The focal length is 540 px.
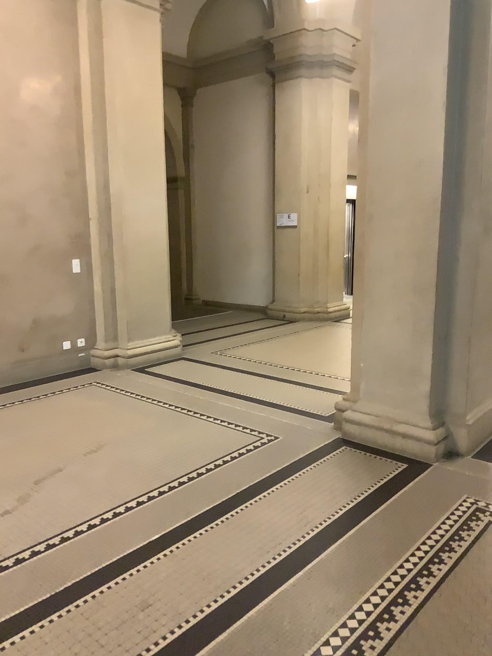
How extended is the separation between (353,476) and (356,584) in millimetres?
1047

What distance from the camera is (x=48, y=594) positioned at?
232 cm

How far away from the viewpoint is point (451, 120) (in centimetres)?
348

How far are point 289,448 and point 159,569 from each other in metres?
1.56

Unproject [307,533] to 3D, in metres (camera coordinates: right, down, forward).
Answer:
(0.32, 1.08, 2.76)

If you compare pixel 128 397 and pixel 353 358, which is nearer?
pixel 353 358

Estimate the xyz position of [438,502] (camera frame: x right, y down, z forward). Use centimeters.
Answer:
(109, 102, 306)

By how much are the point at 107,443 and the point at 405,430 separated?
83.8 inches

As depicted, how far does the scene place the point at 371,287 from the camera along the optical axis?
386cm

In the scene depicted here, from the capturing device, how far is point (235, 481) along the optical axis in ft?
11.0

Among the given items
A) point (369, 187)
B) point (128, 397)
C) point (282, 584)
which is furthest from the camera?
point (128, 397)

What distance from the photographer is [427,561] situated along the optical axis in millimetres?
2514

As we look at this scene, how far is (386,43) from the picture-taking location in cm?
358

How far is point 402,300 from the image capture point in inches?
147

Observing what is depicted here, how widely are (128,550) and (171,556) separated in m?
0.22

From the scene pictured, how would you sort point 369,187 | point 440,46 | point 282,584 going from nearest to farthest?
point 282,584 < point 440,46 < point 369,187

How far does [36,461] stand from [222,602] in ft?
6.35

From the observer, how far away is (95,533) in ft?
9.22

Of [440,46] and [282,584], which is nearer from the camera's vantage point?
[282,584]

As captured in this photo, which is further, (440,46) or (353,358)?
(353,358)

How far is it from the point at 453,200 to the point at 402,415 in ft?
4.94

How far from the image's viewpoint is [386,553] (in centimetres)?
258

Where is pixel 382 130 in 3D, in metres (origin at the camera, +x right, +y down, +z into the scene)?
(0.92, -1.28, 3.66)
